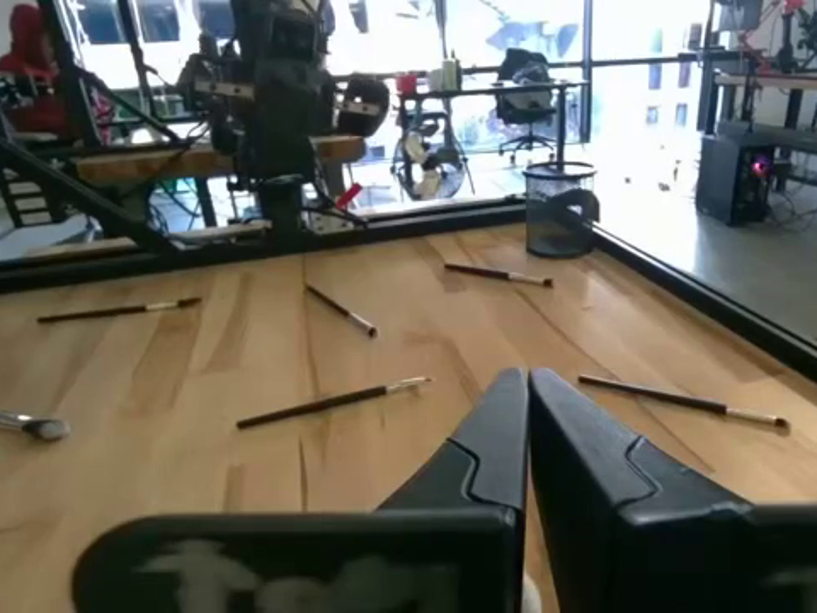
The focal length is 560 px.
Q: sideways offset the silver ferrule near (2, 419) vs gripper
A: 35 cm left
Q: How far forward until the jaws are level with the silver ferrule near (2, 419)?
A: around 24 cm
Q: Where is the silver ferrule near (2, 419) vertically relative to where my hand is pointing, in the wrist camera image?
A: 16 cm down
